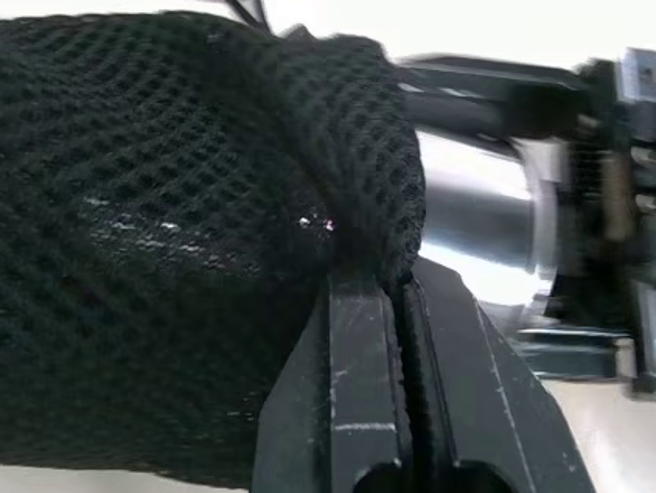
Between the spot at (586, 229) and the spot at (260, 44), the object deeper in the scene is the spot at (586, 229).
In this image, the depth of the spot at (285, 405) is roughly 6.3 centimetres.
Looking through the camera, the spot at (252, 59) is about 10.5 centimetres away.
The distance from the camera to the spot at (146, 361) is 9.7 centimetres.
